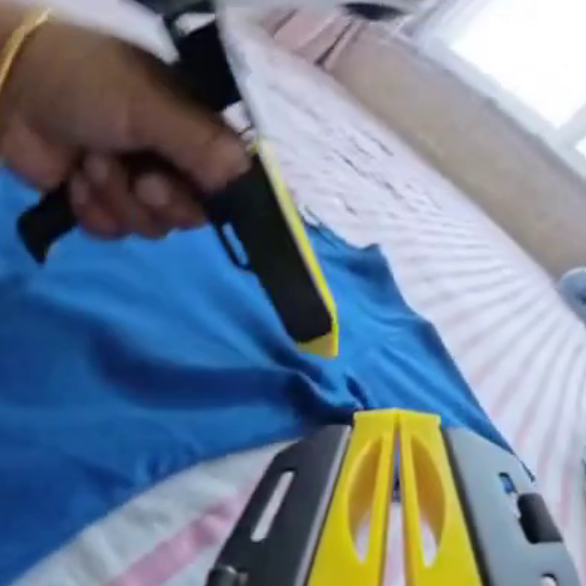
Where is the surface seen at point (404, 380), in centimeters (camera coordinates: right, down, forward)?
(12.9, 9.9, 46.7)

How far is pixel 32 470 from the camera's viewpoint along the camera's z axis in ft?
0.697

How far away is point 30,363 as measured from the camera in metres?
0.275

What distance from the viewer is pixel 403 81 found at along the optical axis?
107.29 inches

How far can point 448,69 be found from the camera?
252.6 centimetres

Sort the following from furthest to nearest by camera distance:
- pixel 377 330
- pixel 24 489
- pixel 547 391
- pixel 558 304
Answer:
pixel 558 304
pixel 547 391
pixel 377 330
pixel 24 489

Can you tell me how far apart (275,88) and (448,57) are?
1.691 m

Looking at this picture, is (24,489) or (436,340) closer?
(24,489)

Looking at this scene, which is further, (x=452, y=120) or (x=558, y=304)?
(x=452, y=120)

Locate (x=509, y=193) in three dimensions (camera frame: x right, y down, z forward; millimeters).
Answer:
(1278, -682, 2381)

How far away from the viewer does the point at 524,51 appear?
2519mm

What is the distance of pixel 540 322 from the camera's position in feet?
3.595

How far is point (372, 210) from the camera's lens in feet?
3.286

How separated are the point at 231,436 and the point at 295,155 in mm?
861

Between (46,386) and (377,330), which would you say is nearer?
(46,386)

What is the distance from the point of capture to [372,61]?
2848 mm

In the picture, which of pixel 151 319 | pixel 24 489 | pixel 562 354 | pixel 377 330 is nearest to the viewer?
pixel 24 489

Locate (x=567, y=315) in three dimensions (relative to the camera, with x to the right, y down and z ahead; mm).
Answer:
(1012, 33, 1353)

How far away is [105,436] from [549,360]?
0.983 m

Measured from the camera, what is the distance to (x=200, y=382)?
0.326 metres

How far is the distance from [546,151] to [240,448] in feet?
8.682

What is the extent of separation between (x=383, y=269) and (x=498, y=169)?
219.9cm

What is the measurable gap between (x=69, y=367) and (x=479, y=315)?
78.2 cm
